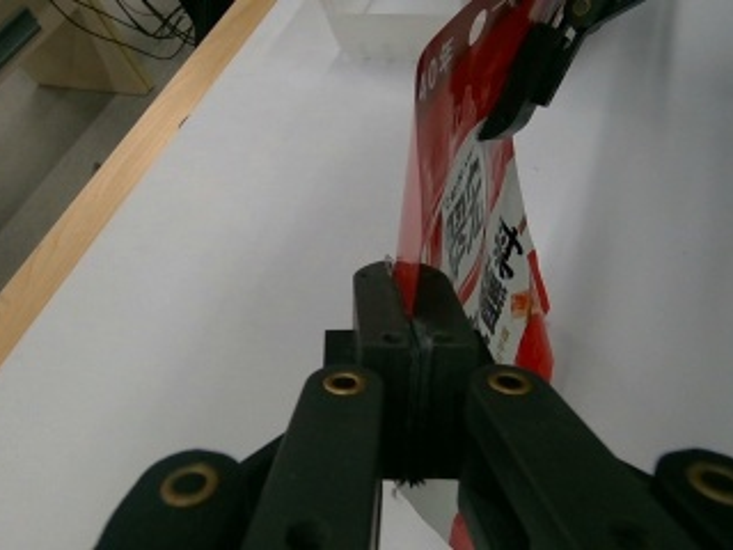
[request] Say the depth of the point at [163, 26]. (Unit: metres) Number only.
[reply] 1.667
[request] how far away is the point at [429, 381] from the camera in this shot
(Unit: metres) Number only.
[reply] 0.082
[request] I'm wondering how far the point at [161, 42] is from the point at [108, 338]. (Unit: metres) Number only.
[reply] 1.683
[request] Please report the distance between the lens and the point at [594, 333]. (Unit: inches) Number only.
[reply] 11.4
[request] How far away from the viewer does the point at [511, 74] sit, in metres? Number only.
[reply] 0.157
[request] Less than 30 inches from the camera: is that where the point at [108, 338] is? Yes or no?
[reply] yes
